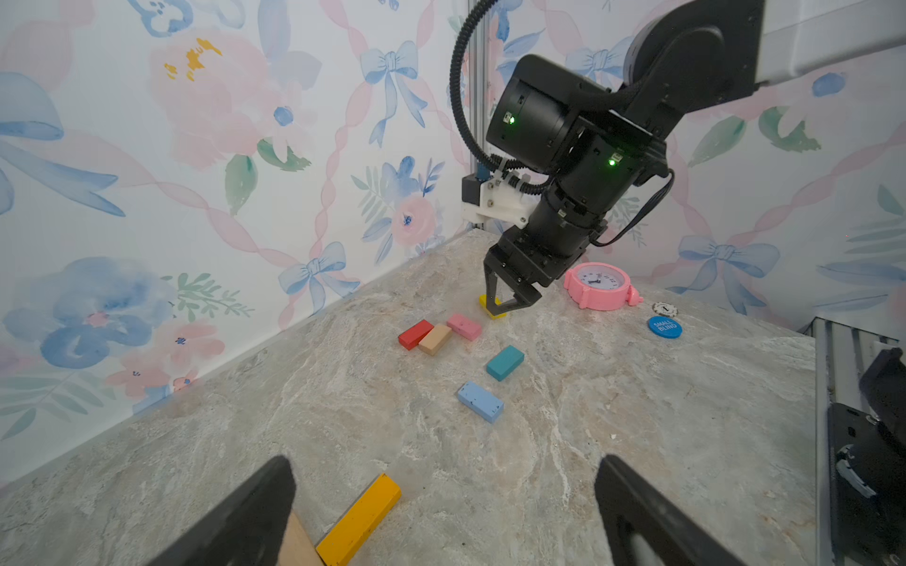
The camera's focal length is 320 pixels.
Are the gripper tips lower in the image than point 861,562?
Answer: No
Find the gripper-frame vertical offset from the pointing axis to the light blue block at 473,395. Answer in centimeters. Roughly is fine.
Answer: 24 centimeters down
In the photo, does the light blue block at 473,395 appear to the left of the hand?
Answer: No
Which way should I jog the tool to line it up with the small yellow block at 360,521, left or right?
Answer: Left
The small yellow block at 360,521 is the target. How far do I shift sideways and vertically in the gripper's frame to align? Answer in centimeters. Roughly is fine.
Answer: 9 centimeters to the left, then 26 centimeters down
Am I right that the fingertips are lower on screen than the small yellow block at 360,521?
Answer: No
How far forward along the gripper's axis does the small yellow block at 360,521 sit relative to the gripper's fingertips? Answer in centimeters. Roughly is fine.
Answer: 13 centimeters
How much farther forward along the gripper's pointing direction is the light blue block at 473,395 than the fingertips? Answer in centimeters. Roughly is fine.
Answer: 27 centimeters
